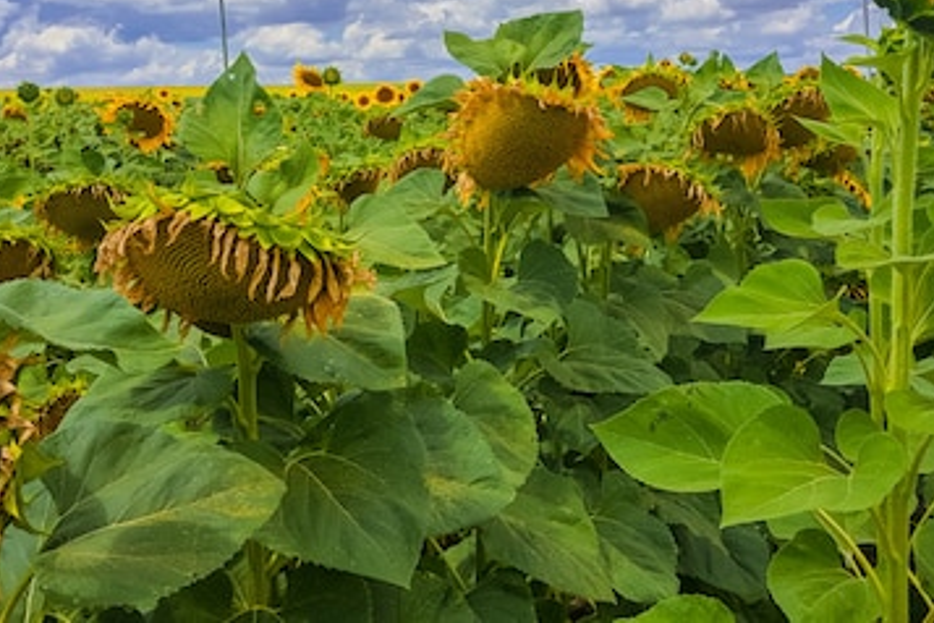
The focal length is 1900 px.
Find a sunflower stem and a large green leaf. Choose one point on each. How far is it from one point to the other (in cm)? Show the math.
Sunflower stem: at (252, 433), depth ≈ 151.3 cm
Large green leaf: at (145, 511), depth ≈ 130.9 cm
Offset across the image ≈ 5.6 cm
Depth offset = 151.3 − 130.9 = 20.4 cm
Straight-line distance = √(offset across the image² + depth offset²) = √(5.6² + 20.4²) = 21.2 cm
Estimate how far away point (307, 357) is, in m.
1.48
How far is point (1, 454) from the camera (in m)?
1.20
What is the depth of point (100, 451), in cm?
136.7
